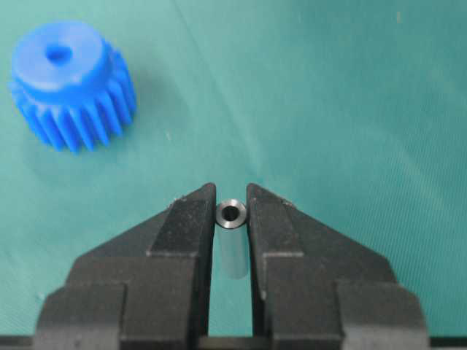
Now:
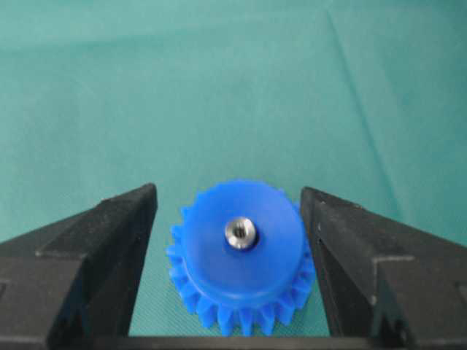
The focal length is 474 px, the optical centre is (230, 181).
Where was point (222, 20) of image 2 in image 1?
out of view
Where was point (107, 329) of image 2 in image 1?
on the gripper
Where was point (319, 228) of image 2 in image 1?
on the gripper
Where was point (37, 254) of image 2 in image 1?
on the gripper
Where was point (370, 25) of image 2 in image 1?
out of view
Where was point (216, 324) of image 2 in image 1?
[65, 145]
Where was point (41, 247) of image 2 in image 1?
on the gripper
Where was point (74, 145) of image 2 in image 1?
out of view
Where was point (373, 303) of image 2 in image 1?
on the gripper
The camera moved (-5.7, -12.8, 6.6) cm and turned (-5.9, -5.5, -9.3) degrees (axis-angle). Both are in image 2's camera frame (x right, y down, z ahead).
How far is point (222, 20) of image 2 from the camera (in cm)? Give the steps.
Same point in image 1: out of view, so can't triangulate
Depth by eye ≈ 29.7 cm
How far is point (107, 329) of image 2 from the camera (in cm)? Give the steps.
Same point in image 1: it moves with the camera, so can't triangulate
Depth by eye ≈ 11.6 cm
